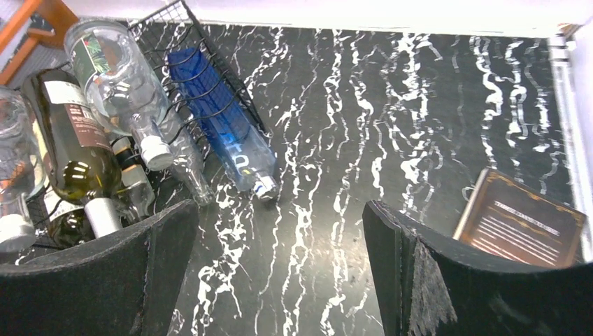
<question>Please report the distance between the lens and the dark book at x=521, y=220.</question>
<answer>roughly 42.7 cm</answer>
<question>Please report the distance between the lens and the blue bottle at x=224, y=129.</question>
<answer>roughly 47.5 cm</answer>
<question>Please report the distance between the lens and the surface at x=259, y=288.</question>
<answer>roughly 44.1 cm</answer>
